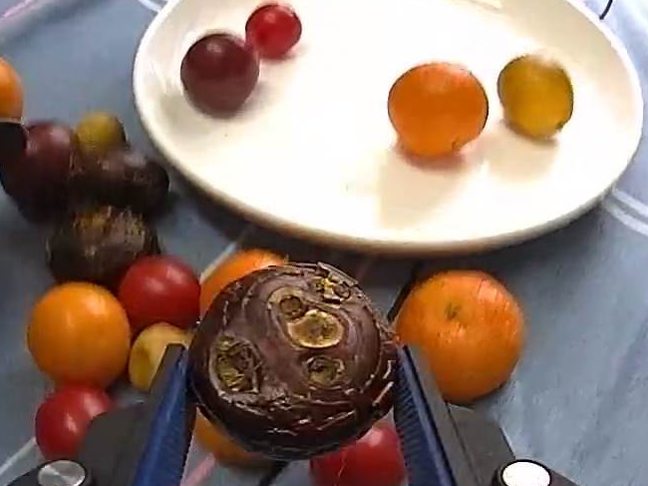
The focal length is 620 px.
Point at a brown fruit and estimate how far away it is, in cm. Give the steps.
Location: (292, 358)
Endpoints: (190, 361), (397, 361)
Size in pixels = 397 - 190 = 207 px
True size ≈ 3.8 cm
Distance = focal length * true size / size in pixels = 620 * 3.8 / 207 = 11.4 cm
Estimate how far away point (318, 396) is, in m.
0.104
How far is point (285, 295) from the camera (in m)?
0.115
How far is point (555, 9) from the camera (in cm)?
33.0
